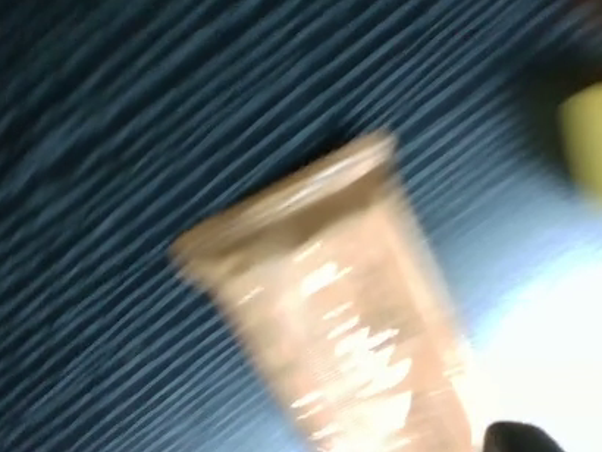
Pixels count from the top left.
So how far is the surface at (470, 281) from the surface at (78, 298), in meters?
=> distance from the surface at (470, 281) to the surface at (78, 298) is roughly 0.119 meters
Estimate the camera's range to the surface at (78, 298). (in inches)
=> The range from the camera to the surface at (78, 298) is 10.0 inches.
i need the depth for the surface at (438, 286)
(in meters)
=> Seen from the camera, the surface at (438, 286) lies at a depth of 0.272 meters.
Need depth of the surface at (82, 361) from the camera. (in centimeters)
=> The camera is separated from the surface at (82, 361) by 25.9 centimeters.
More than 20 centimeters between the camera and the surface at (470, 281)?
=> yes
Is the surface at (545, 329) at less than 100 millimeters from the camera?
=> no
